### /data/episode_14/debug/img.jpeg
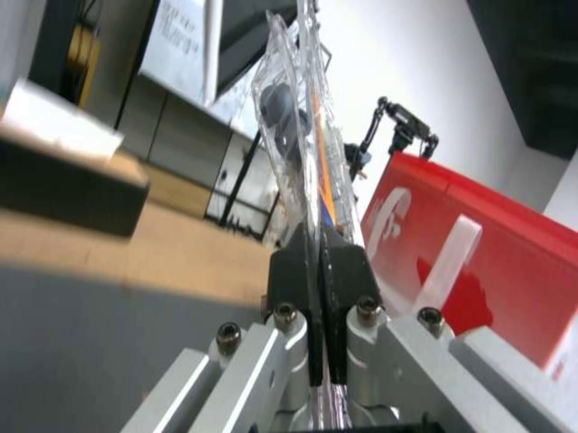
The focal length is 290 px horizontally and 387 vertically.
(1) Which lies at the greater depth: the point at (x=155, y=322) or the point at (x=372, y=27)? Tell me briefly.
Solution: The farther one is the point at (x=372, y=27).
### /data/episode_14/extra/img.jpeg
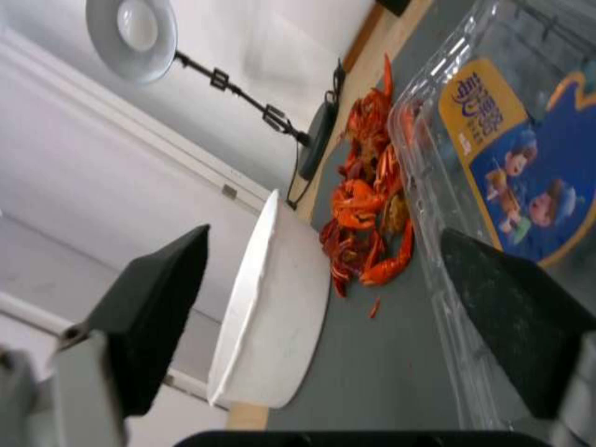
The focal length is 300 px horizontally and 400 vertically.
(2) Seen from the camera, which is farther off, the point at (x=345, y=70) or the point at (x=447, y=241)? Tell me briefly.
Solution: The point at (x=345, y=70) lies farther out.
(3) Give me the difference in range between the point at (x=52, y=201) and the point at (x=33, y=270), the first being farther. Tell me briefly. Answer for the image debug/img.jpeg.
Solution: The point at (x=52, y=201) is farther by 0.073 metres.
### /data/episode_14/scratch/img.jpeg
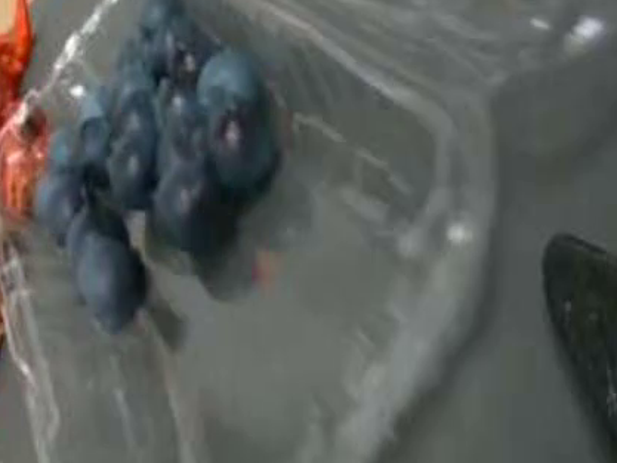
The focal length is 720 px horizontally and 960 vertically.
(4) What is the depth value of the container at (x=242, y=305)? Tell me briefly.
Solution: The camera is 0.197 metres from the container at (x=242, y=305).
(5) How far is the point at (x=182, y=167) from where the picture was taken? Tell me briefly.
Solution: Estimated at 0.208 metres.
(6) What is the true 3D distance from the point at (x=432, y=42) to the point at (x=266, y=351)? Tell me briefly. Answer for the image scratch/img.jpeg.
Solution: Roughly 0.072 metres in a straight line.
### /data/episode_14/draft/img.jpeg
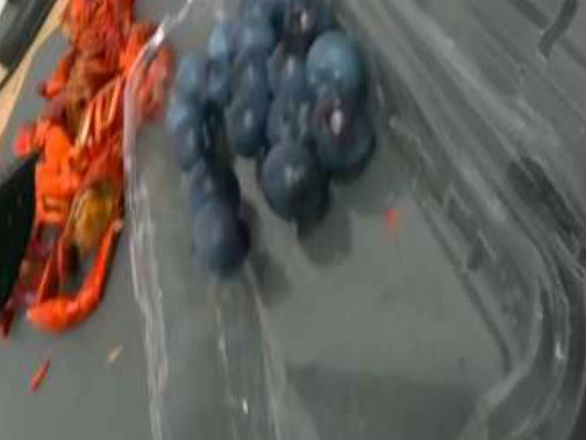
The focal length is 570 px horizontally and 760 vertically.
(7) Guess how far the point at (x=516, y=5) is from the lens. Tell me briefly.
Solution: It's 0.161 metres away.
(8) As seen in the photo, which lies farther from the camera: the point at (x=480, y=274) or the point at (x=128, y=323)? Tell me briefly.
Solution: The point at (x=128, y=323).
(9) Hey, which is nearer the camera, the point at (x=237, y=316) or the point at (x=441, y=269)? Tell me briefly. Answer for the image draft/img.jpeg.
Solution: It's the point at (x=441, y=269).
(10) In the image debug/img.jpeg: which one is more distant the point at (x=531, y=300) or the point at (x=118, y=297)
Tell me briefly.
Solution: The point at (x=118, y=297) is further away.
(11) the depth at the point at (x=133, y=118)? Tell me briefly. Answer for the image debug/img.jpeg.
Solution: The depth is 2.208 metres.
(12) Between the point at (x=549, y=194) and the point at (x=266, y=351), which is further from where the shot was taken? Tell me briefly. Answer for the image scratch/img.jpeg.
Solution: The point at (x=266, y=351), by depth.
